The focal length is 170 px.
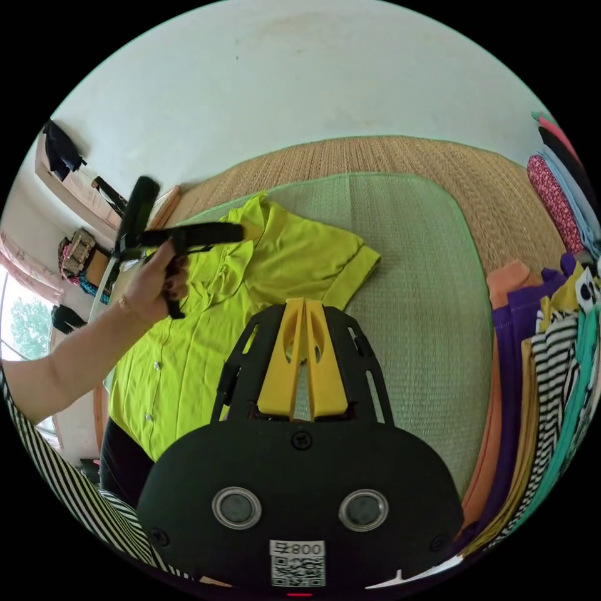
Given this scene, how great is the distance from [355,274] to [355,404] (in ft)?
0.744

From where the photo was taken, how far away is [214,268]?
37.9 centimetres

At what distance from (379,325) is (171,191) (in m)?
1.137

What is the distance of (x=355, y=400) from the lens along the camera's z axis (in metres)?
0.061

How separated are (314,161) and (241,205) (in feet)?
0.863

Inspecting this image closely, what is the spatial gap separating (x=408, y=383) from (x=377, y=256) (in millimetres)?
193

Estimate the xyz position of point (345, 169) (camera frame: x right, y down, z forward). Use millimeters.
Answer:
(114, -362, 376)

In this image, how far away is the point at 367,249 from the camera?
0.886ft

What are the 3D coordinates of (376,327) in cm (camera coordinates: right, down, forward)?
(10.3, 3.0, 23.1)

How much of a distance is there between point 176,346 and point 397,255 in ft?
1.613

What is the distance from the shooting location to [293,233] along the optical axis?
13.34 inches

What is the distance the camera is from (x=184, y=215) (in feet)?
1.976

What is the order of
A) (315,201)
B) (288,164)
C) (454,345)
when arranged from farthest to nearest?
(288,164), (315,201), (454,345)

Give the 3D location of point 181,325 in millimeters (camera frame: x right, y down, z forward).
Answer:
(-290, 47, 358)

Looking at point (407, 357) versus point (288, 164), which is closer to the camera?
point (407, 357)

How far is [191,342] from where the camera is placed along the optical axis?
12.93 inches

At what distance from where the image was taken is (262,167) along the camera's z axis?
20.27 inches

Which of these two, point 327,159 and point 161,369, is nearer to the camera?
point 161,369

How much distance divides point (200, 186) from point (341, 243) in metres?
0.848

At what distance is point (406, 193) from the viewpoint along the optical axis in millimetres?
293

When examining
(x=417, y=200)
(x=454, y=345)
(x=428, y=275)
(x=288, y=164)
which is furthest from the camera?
(x=288, y=164)

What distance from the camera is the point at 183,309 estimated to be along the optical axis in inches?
14.64

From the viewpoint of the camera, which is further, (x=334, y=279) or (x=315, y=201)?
(x=315, y=201)
